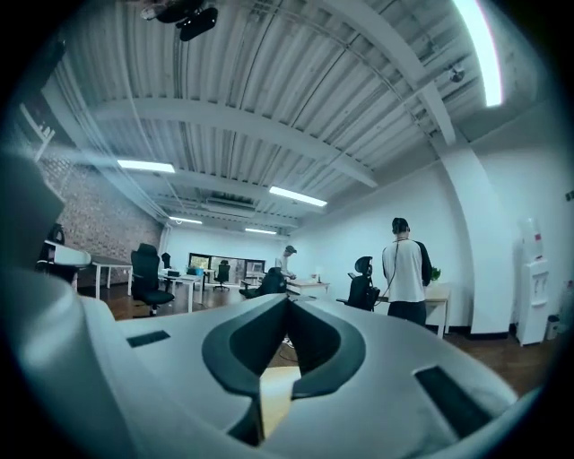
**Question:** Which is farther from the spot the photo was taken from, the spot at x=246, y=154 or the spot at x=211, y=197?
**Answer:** The spot at x=211, y=197.

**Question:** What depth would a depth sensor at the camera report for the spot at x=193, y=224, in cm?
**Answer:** 455 cm.

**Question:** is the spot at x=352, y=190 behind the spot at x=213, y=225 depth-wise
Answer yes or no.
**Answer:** No.

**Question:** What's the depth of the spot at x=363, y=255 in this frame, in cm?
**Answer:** 266 cm.

